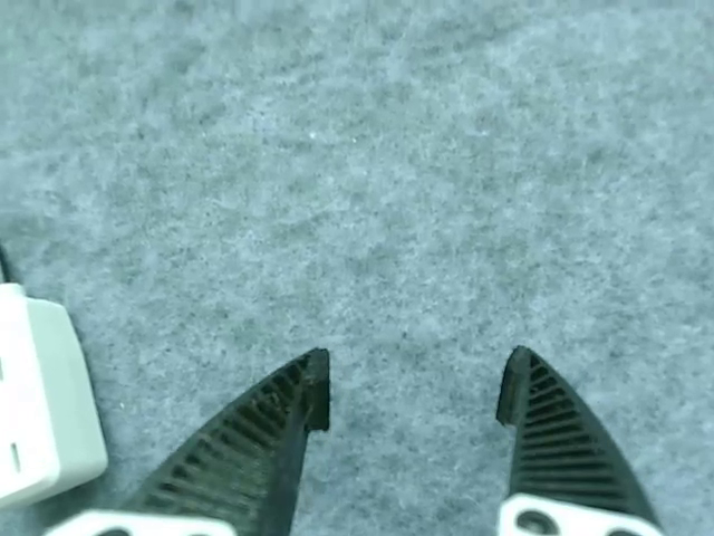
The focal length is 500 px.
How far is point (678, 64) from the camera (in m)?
0.14
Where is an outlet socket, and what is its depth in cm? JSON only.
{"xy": [34, 392], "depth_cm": 12.0}
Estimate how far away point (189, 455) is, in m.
0.09
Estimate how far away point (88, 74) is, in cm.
15.2
